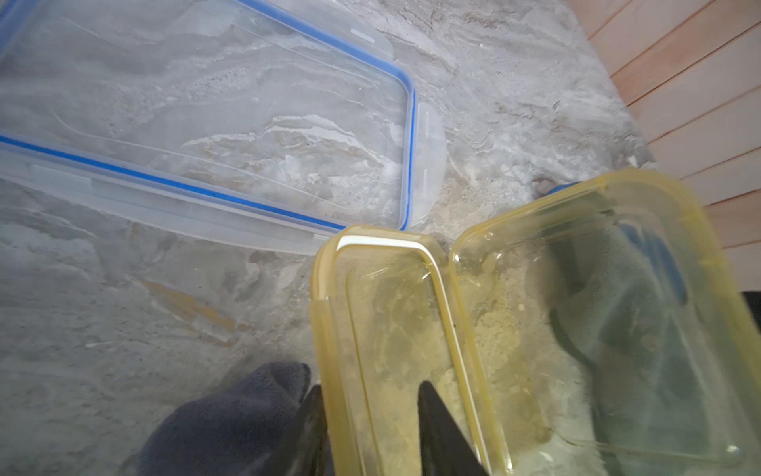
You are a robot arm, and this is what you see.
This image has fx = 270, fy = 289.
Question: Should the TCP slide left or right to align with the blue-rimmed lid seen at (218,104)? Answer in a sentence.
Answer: In this image, the blue-rimmed lid seen at (218,104) sits on the gripper's left.

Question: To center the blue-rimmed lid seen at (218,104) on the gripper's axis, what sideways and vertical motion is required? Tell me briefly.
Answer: Move the gripper 98 millimeters left and 85 millimeters up.

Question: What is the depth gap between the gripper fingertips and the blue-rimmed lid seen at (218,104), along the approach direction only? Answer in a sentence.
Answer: Ignoring sideways offset, the blue-rimmed lid seen at (218,104) is ahead of the fingertips along the gripper's pointing direction by 125 millimeters.

